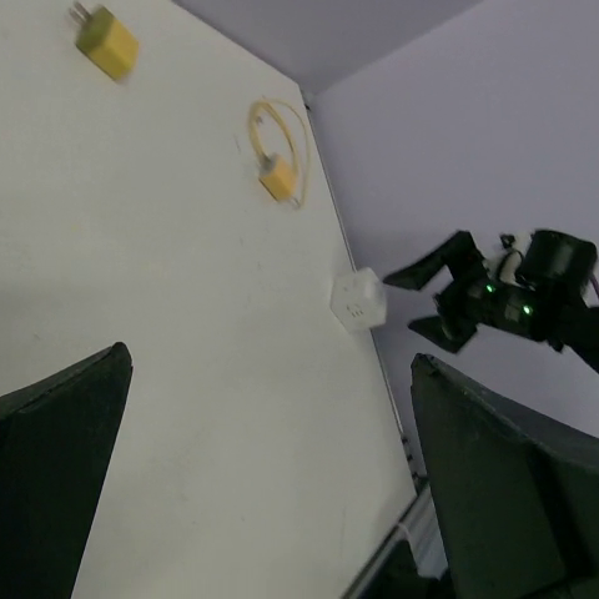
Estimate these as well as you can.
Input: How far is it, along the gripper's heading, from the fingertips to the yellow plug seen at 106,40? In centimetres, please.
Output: Looks like 35.4 centimetres.
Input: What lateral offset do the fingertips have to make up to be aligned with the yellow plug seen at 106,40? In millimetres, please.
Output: About 155 millimetres to the left.
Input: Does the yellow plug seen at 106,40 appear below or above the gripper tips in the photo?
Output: The yellow plug seen at 106,40 appears above the gripper tips in the photo.
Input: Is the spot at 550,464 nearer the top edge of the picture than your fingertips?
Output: No.
